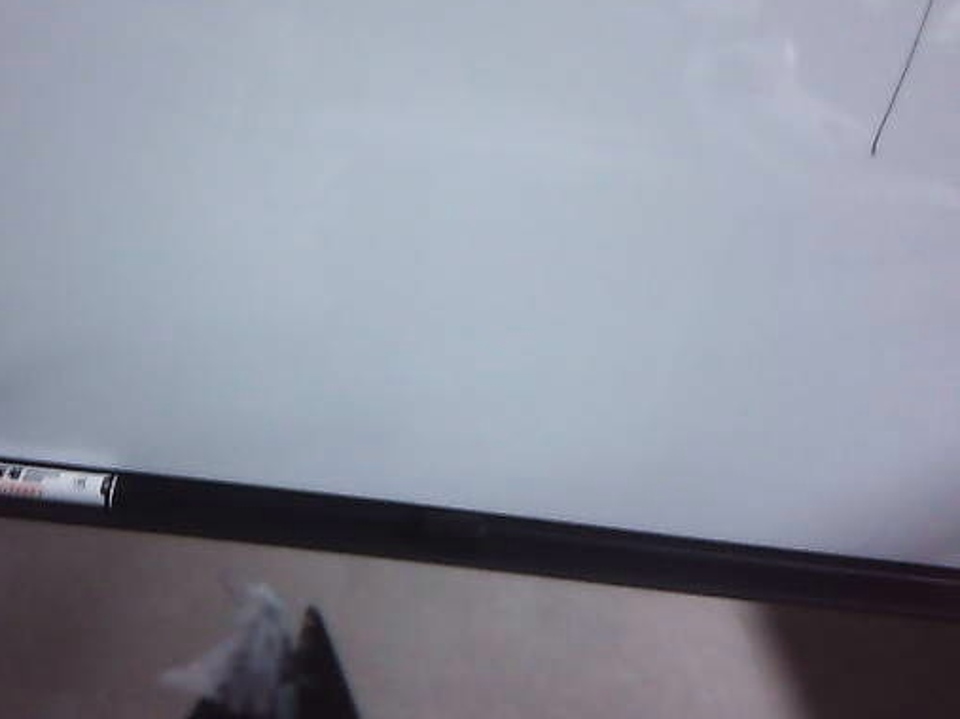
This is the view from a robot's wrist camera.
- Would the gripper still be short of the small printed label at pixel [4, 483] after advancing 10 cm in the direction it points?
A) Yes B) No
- A
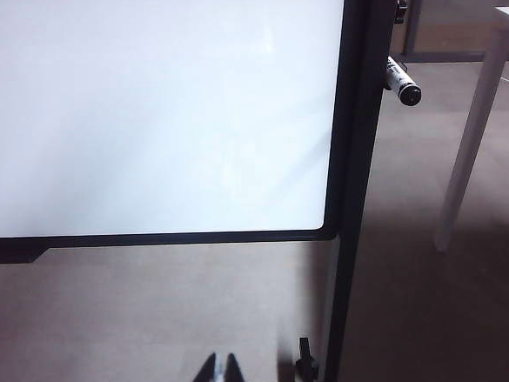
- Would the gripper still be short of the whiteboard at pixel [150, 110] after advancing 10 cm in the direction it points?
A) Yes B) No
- A
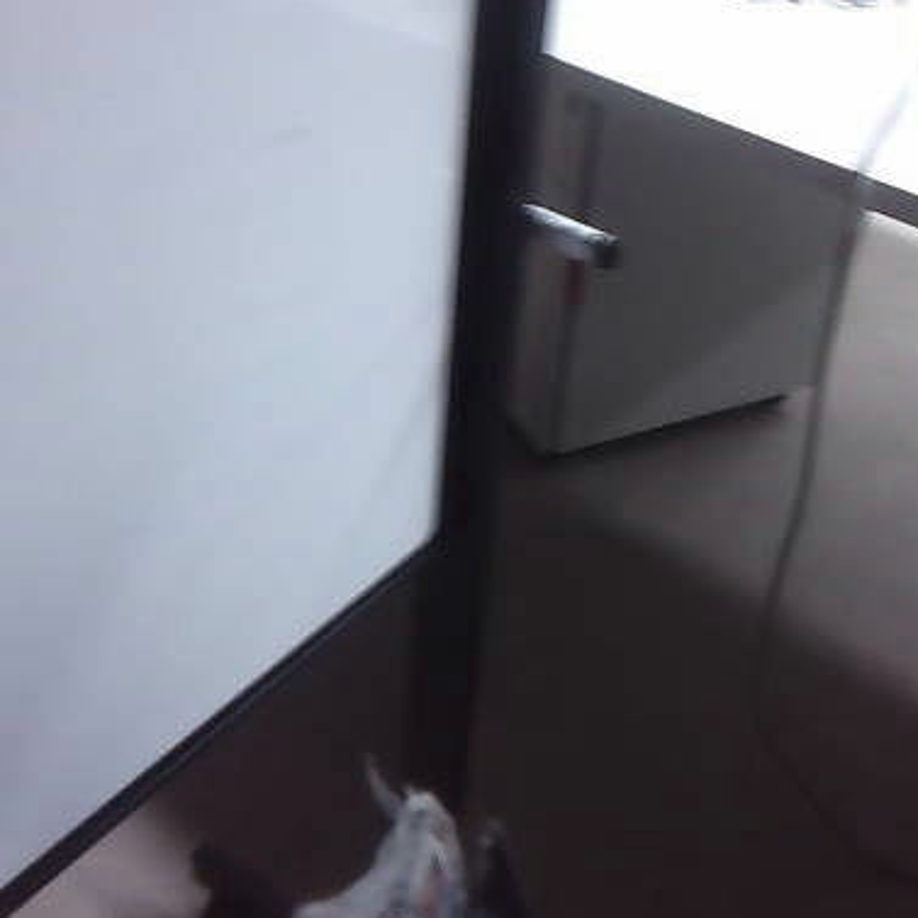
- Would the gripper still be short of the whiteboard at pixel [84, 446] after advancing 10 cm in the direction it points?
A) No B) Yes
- B
